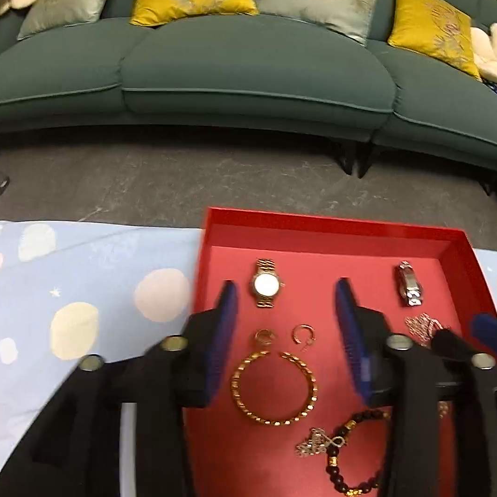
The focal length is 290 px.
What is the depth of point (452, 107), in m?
0.703
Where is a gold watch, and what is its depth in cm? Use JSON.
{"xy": [266, 283], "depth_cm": 21.0}
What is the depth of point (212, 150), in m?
0.910
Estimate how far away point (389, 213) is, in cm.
87.2
